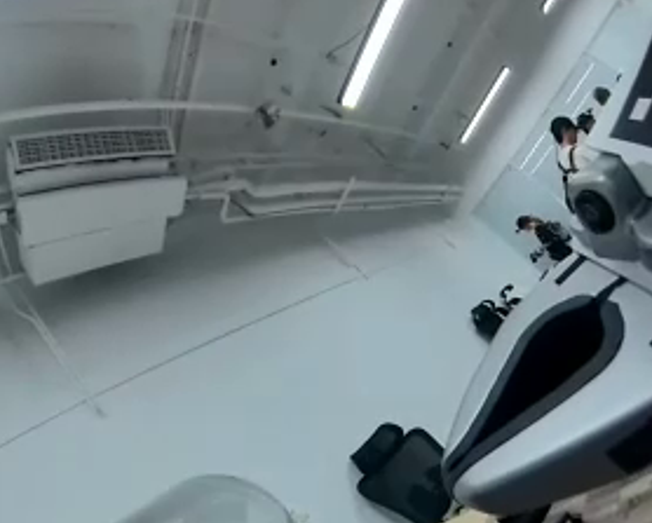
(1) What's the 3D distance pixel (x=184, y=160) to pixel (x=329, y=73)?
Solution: Around 1.79m.
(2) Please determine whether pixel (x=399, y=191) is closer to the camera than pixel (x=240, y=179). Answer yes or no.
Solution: No.
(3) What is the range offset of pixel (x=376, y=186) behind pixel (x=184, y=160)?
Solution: Around 1.49m.
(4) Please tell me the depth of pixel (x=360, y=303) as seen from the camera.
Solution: Around 3.09m.
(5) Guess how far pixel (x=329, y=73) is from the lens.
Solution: Around 3.50m.
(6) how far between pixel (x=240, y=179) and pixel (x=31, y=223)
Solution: Around 1.45m.
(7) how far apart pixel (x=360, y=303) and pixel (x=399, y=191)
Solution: Around 2.00m.
